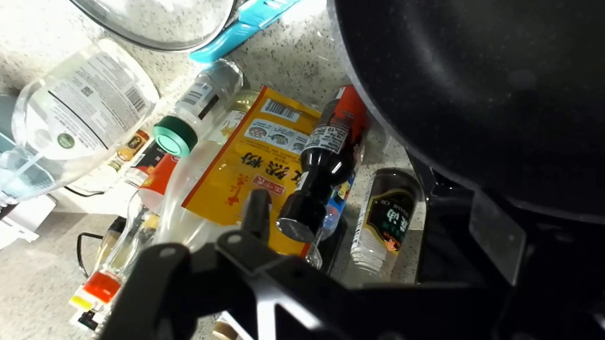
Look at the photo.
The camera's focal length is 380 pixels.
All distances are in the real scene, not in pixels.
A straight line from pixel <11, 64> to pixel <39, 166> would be 303 mm long.
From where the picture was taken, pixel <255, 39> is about 372 mm away.
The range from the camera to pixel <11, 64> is 598 mm.
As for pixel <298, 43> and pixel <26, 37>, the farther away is pixel <26, 37>.
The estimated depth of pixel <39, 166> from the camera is 413 mm.
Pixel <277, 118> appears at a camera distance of 394 mm.
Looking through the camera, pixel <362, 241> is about 397 mm away.
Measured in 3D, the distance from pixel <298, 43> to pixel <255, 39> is 47 mm.
